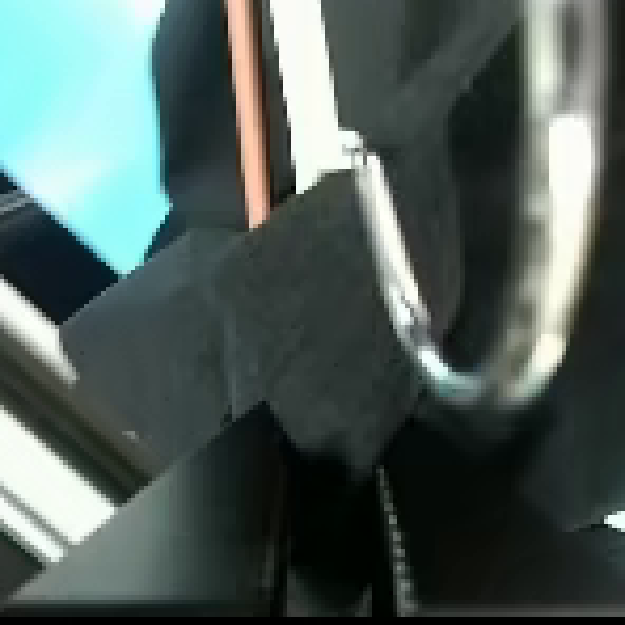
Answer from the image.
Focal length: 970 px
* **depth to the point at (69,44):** 37.6 cm
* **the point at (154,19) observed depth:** 36.9 cm
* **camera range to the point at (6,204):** 39.7 cm
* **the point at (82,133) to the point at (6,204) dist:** 4.5 cm
